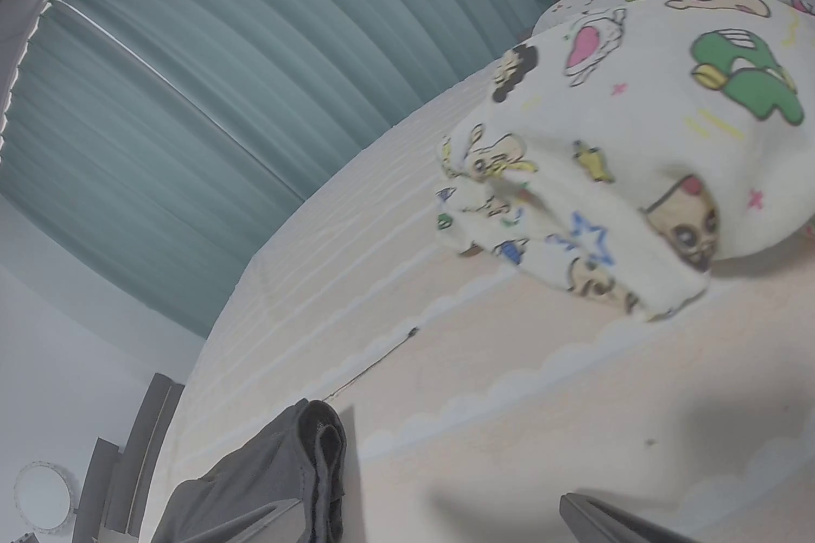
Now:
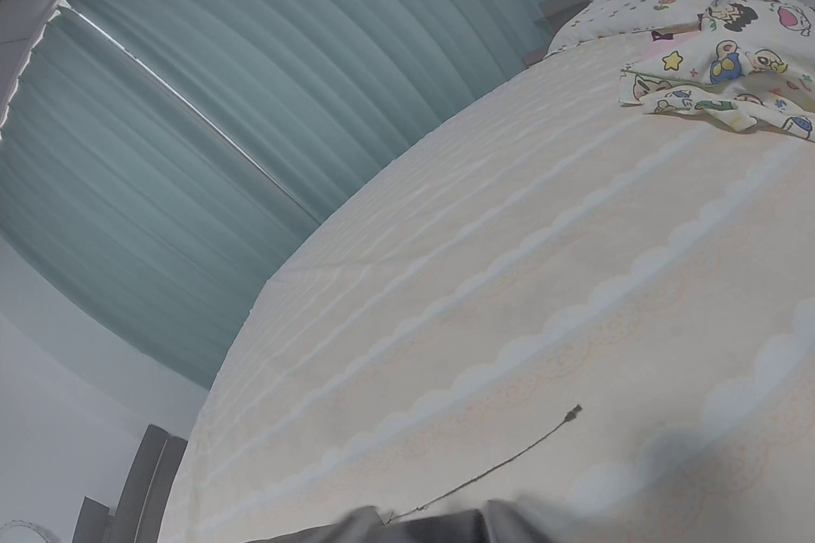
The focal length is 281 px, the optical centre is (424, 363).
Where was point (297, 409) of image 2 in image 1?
[218, 405]
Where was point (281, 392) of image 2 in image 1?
[217, 389]
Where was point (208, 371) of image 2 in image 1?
[206, 329]
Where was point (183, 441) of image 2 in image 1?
[181, 390]
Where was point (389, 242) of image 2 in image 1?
[284, 288]
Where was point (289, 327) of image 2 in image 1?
[235, 334]
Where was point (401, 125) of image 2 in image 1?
[384, 105]
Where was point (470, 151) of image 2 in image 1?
[365, 194]
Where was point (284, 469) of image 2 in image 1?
[207, 440]
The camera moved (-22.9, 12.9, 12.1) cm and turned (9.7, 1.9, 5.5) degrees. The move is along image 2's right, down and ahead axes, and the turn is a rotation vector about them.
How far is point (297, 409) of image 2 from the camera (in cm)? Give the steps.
Same point in image 1: (218, 405)
Lens distortion: too large to triangulate
Depth by eye ≈ 26.1 cm
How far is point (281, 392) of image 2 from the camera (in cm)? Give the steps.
Same point in image 1: (217, 389)
Lens distortion: too large to triangulate
Depth by eye ≈ 30.5 cm
